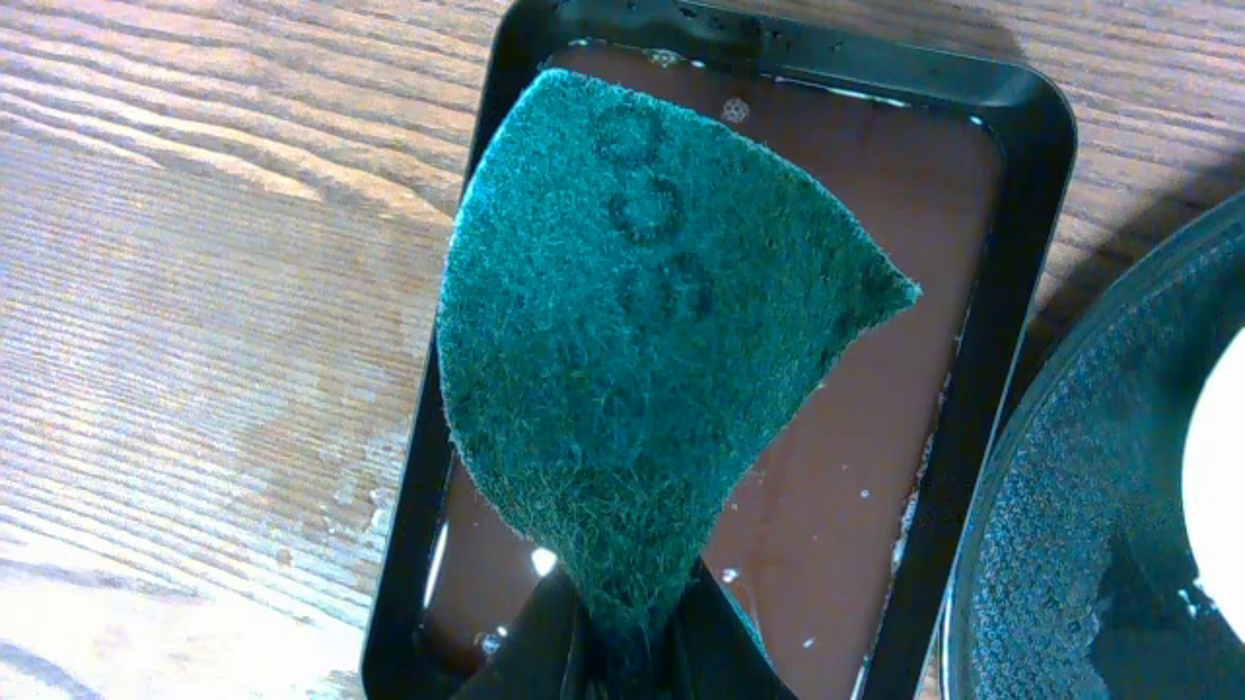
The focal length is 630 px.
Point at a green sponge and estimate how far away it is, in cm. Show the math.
Pixel: (672, 280)
Edges: (488, 496), (758, 146)
Size in the image = sqrt((758 - 488)^2 + (496 - 146)^2) = 442 px
True size ≈ 5.4 cm
Distance = focal length * true size / size in the image = 630 * 5.4 / 442 = 7.7 cm
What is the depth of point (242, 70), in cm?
26.4
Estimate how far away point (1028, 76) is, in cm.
19.0
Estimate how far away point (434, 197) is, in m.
0.257
